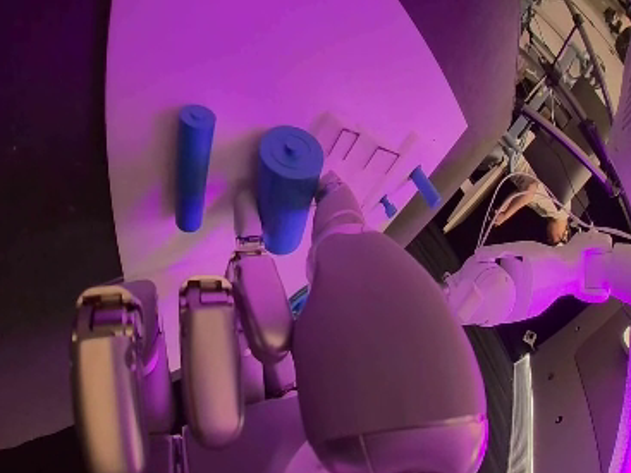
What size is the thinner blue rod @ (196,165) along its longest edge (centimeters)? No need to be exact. 5 cm, roughly.
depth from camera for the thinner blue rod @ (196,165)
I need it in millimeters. Maybe 83 mm.
